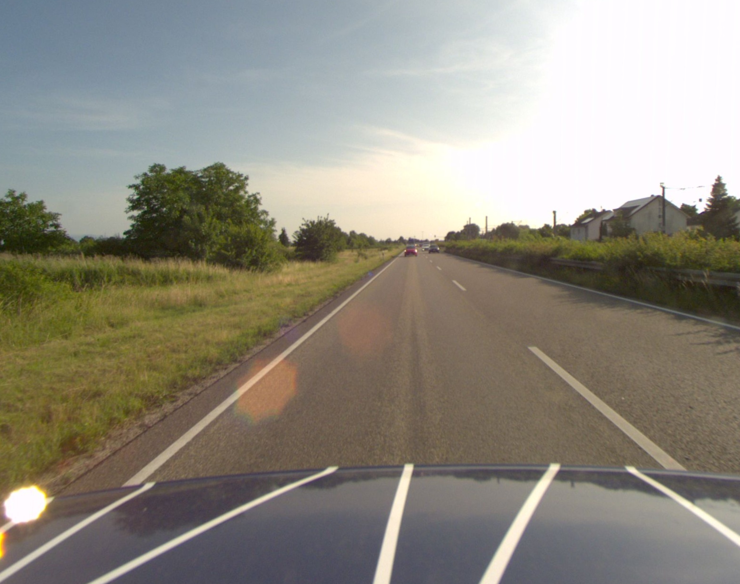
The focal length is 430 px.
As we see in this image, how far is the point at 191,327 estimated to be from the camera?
928cm

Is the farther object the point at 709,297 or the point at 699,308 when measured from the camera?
the point at 709,297

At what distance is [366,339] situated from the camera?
7891 mm

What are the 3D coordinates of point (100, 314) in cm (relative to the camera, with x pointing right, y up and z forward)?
(-710, -52, 1240)

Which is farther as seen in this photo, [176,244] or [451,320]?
[176,244]

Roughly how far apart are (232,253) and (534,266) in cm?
1978

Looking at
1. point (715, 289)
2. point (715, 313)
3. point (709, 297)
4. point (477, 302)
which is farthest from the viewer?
point (477, 302)

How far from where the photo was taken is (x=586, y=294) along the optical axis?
12.3m

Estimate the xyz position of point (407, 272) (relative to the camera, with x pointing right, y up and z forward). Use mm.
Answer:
(2339, 1207, 25176)

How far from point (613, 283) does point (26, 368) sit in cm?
1313

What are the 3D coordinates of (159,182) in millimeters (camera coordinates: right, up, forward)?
(-18293, 9853, 39241)

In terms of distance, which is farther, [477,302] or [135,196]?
[135,196]

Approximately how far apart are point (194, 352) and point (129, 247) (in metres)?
35.9

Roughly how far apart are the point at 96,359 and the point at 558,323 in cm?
807

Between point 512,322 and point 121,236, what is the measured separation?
129 ft

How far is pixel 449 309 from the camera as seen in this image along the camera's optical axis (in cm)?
1084

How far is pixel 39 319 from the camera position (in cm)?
1043

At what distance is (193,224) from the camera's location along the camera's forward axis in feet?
110

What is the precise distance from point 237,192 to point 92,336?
109ft

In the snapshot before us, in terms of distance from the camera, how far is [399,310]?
11173 mm

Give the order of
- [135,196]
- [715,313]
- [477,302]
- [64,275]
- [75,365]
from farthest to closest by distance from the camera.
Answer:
[135,196], [64,275], [477,302], [715,313], [75,365]

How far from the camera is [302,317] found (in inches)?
420

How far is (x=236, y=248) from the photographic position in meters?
31.5
